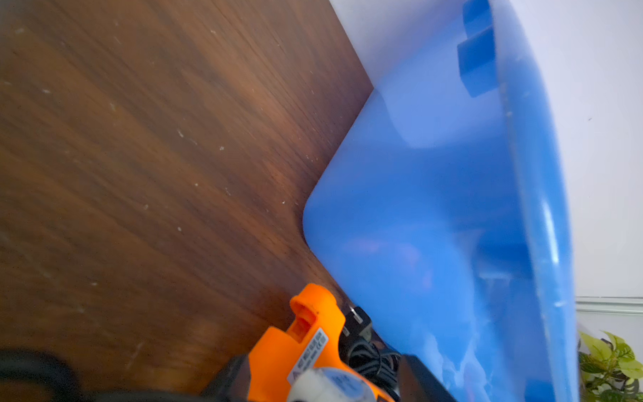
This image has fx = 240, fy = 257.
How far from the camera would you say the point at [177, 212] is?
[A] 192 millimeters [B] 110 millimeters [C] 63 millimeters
[B]
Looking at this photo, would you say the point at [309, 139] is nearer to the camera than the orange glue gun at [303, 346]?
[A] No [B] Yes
[A]
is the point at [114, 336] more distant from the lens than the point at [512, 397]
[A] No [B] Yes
[A]
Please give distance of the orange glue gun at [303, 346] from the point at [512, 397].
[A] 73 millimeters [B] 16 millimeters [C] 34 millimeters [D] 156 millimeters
[D]
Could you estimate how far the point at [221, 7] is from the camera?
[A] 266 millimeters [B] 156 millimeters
[B]
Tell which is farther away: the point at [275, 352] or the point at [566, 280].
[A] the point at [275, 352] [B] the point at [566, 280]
[A]
